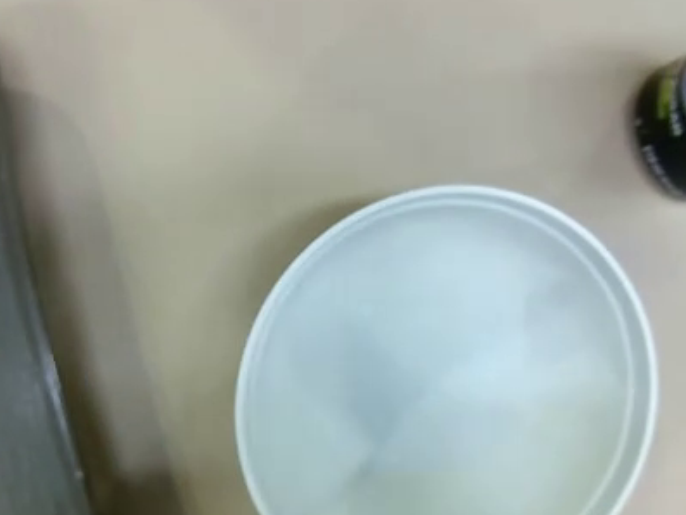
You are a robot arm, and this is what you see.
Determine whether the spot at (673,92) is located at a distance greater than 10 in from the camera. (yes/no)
No
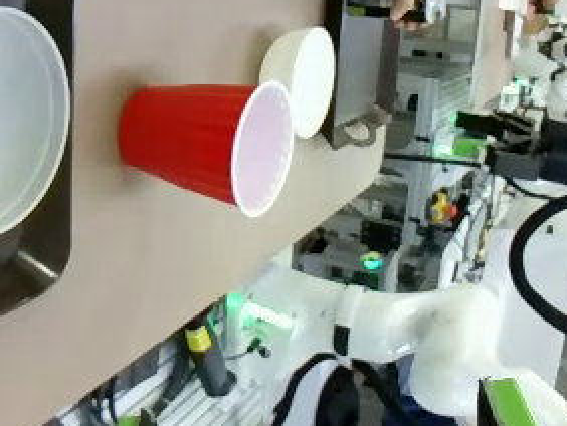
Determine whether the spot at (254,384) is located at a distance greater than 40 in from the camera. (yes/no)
Yes
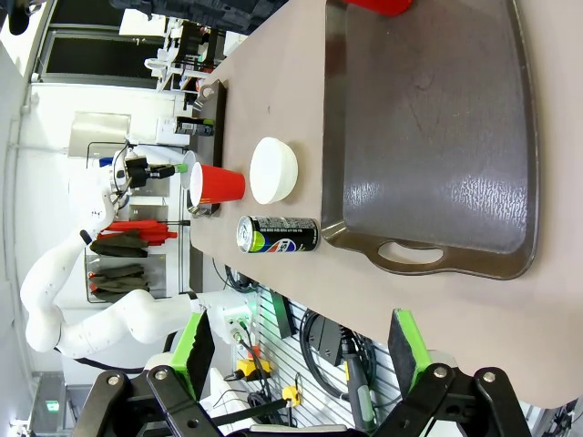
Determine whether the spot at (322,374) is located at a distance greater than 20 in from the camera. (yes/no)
Yes
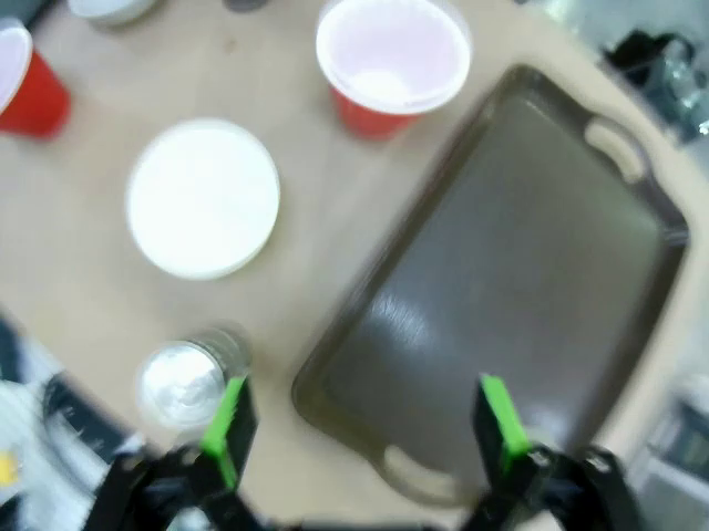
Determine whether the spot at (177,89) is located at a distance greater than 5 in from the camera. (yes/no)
Yes
